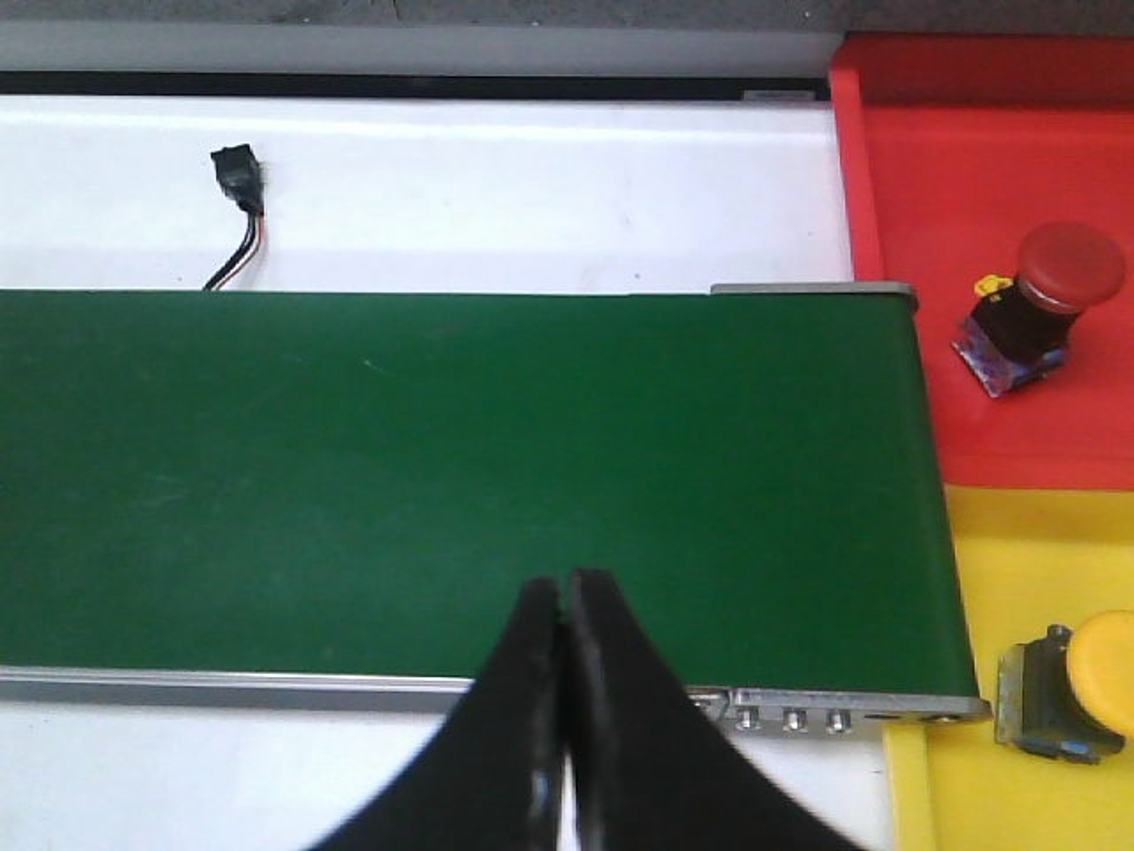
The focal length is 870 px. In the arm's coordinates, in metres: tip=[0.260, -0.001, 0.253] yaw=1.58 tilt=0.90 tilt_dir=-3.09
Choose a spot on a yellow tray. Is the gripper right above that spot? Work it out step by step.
Yellow tray: at (1046, 557)
Going straight down, the gripper lands at: (618, 801)
Error right in the image ≈ 0.176 m
Error up in the image ≈ 0.093 m
Image right, in the arm's axes = (cos(yaw), sin(yaw)) = (cos(1.58), sin(1.58)) = (-0.009, 1.000)
Image up, in the arm's axes = (-sin(yaw), cos(yaw)) = (-1.000, -0.009)
Move = error right · image right + error up · image up = 0.176 · (-0.009, 1.000) + 0.093 · (-1.000, -0.009) = (-0.095, 0.175) m
Target = tip + move = (0.260, -0.001) + (-0.095, 0.175) = (0.165, 0.174) m
Length of the move = √((-0.095)² + 0.175²) = 0.199 m
Lined up (within 0.02 m)? 0.199 ≥ 0.02, so no
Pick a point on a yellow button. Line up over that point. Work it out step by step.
Yellow button: at (1101, 651)
Going straight down, the gripper lands at: (618, 801)
Error right in the image ≈ 0.149 m
Error up in the image ≈ 0.038 m
Image right, in the arm's axes = (cos(yaw), sin(yaw)) = (cos(1.58), sin(1.58)) = (-0.009, 1.000)
Image up, in the arm's axes = (-sin(yaw), cos(yaw)) = (-1.000, -0.009)
Move = error right · image right + error up · image up = 0.149 · (-0.009, 1.000) + 0.038 · (-1.000, -0.009) = (-0.039, 0.149) m
Target = tip + move = (0.260, -0.001) + (-0.039, 0.149) = (0.221, 0.148) m
Length of the move = √((-0.039)² + 0.149²) = 0.154 m
Already lined up (within 0.02 m)? 0.154 ≥ 0.02, so no
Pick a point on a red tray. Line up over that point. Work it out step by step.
Red tray: at (975, 140)
Going straight down, the gripper lands at: (618, 801)
Error right in the image ≈ 0.200 m
Error up in the image ≈ 0.315 m
Image right, in the arm's axes = (cos(yaw), sin(yaw)) = (cos(1.58), sin(1.58)) = (-0.009, 1.000)
Image up, in the arm's axes = (-sin(yaw), cos(yaw)) = (-1.000, -0.009)
Move = error right · image right + error up · image up = 0.200 · (-0.009, 1.000) + 0.315 · (-1.000, -0.009) = (-0.317, 0.197) m
Target = tip + move = (0.260, -0.001) + (-0.317, 0.197) = (-0.057, 0.196) m
Length of the move = √((-0.317)² + 0.197²) = 0.373 m
Already lined up (within 0.02 m)? 0.373 ≥ 0.02, so no
